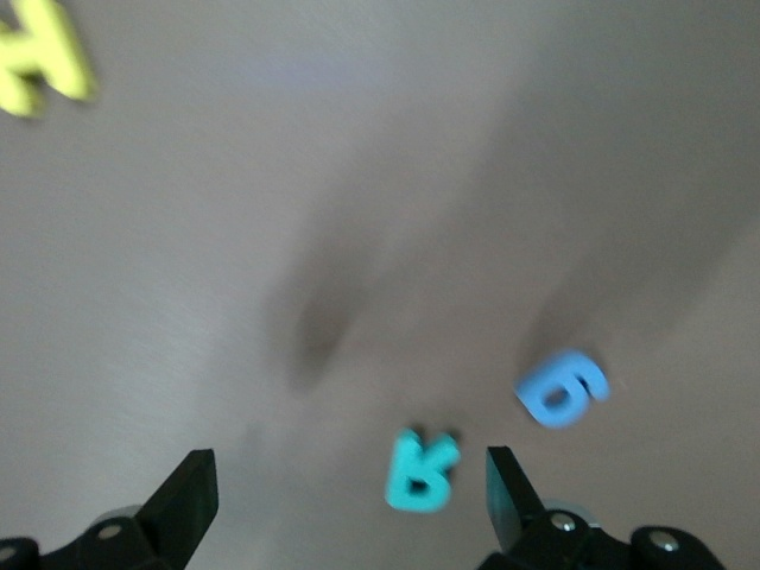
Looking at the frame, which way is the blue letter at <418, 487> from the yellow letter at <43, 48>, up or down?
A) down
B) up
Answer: A) down
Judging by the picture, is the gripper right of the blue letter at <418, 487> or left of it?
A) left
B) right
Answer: A) left
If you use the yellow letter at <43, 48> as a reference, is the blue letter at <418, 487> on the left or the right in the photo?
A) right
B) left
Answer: A) right
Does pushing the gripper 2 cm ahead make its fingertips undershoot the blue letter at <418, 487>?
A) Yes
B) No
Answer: A) Yes
